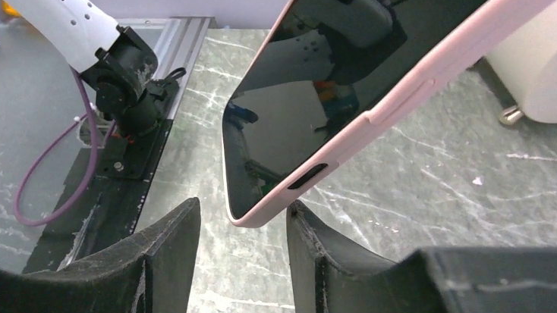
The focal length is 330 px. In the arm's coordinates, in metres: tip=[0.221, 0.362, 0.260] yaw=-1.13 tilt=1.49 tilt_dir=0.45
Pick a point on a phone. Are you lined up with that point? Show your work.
Phone: pixel (367, 45)
Where the gripper would land if it went straight down: (243, 206)
Gap right in the image ~ 0.042 m
Gap up in the image ~ 0.012 m
Image right, in the arm's axes = (cos(yaw), sin(yaw)) = (cos(-1.13), sin(-1.13)) = (0.427, -0.904)
Image up, in the arm's axes = (-sin(yaw), cos(yaw)) = (0.904, 0.427)
Move = gap right * image right + gap up * image up = 0.042 * (0.427, -0.904) + 0.012 * (0.904, 0.427) = (0.029, -0.033) m
Target = tip + move = (0.221, 0.362) + (0.029, -0.033) = (0.250, 0.329) m
Distance to move = sqrt(0.029**2 + (-0.033)**2) = 0.044 m
Lined up (within 0.02 m)? 0.044 >= 0.02, so no
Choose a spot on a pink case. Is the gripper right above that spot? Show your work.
Pink case: pixel (517, 3)
Where the gripper would land if it went straight down: (243, 206)
Gap right in the image ~ 0.065 m
Gap up in the image ~ -0.006 m (measured parallel to the ground, though from here the point appears above the landing spot)
Image right, in the arm's axes = (cos(yaw), sin(yaw)) = (cos(-1.13), sin(-1.13)) = (0.427, -0.904)
Image up, in the arm's axes = (-sin(yaw), cos(yaw)) = (0.904, 0.427)
Move = gap right * image right + gap up * image up = 0.065 * (0.427, -0.904) + (-0.006) * (0.904, 0.427) = (0.022, -0.061) m
Target = tip + move = (0.221, 0.362) + (0.022, -0.061) = (0.243, 0.301) m
Distance to move = sqrt(0.022**2 + (-0.061)**2) = 0.065 m
Lined up (within 0.02 m)? 0.065 >= 0.02, so no
